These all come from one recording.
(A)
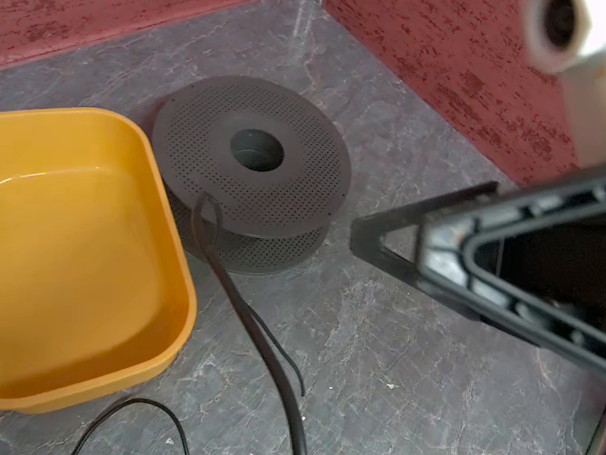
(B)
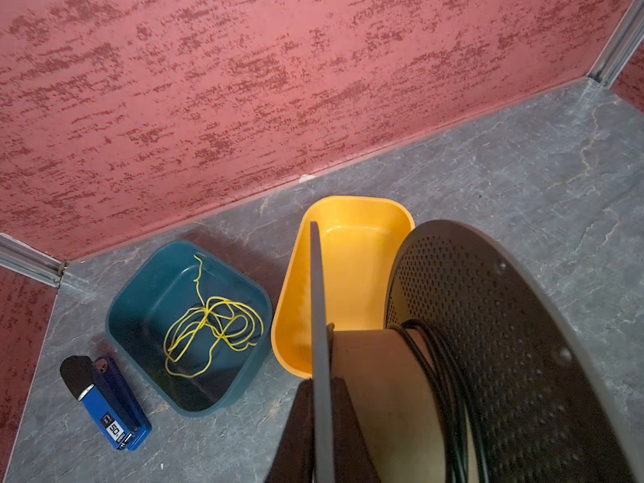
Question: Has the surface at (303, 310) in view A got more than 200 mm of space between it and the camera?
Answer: yes

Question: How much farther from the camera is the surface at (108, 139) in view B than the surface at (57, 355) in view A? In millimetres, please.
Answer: 82 mm

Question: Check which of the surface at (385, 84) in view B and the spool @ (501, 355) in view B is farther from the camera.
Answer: the surface at (385, 84) in view B

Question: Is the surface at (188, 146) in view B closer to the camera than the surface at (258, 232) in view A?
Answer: no

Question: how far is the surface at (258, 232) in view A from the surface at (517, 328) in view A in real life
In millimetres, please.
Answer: approximately 280 mm

